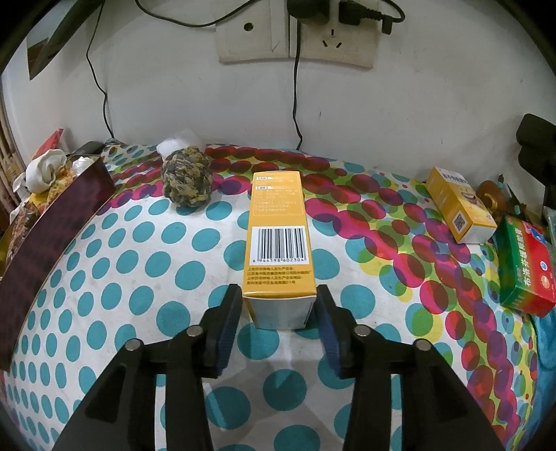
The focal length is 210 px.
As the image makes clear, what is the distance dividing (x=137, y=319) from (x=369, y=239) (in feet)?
0.608

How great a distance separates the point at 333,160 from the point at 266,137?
0.089 metres

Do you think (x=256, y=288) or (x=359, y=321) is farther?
(x=359, y=321)

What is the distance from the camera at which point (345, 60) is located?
14.9cm

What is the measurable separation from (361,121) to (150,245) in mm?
244

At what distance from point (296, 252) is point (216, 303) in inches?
2.75

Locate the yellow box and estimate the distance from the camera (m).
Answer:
(278,236), 0.100 m

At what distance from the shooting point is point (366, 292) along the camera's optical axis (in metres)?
0.129

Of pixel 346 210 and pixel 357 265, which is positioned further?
pixel 346 210

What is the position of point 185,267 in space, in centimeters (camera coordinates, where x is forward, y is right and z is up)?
(14.7, -6.9, -2.5)

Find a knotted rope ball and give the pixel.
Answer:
[188, 180]

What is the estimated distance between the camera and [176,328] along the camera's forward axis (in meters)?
0.117

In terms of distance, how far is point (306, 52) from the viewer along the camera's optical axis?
0.501 feet

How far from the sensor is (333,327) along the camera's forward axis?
0.253ft

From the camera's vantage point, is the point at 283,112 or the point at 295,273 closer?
the point at 295,273

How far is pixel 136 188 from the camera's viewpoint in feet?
0.728

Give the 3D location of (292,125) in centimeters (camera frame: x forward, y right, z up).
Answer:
(23.0, 1.8, 13.0)

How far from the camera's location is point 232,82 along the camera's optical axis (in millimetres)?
204

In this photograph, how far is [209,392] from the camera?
0.090 m
